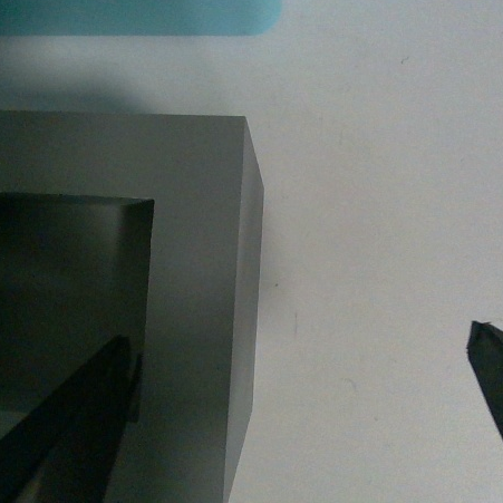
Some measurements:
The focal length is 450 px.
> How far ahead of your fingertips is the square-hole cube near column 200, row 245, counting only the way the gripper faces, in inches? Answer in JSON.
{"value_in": 0.5}
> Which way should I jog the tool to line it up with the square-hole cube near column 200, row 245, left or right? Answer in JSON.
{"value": "left"}
